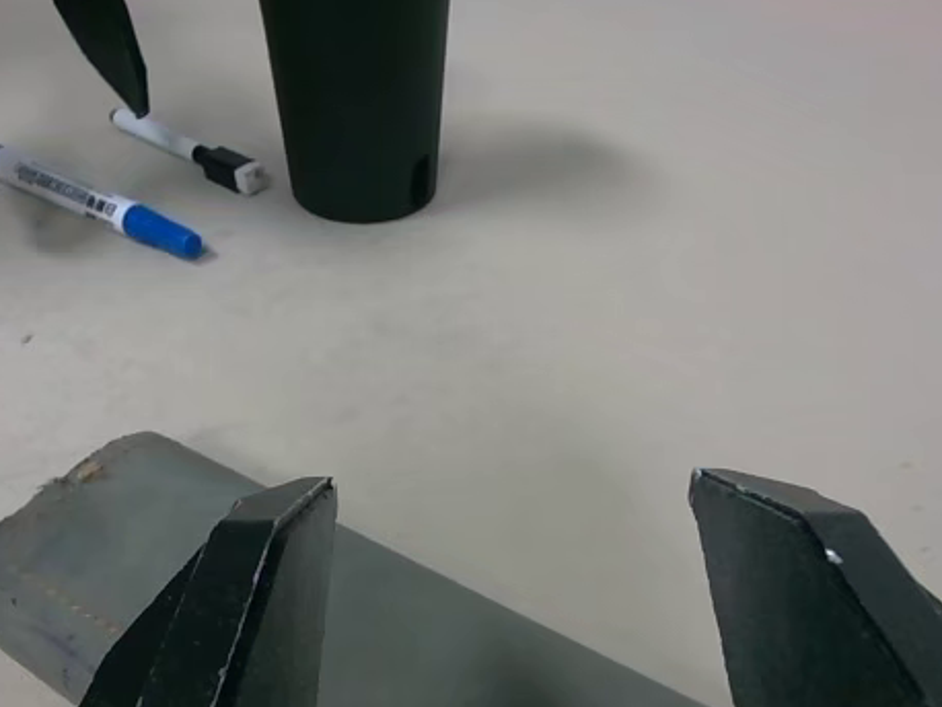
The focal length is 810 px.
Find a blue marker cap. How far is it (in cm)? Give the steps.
Location: (140, 222)
Edge pixels: (124, 215), (201, 253)
Apparent size = sqrt((201 - 124)^2 + (253 - 215)^2) = 86 px
True size ≈ 3.1 cm
Distance = focal length * true size / apparent size = 810 * 3.1 / 86 = 29.2 cm
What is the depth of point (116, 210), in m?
0.286
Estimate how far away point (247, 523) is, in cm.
8.1
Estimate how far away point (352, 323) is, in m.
0.258
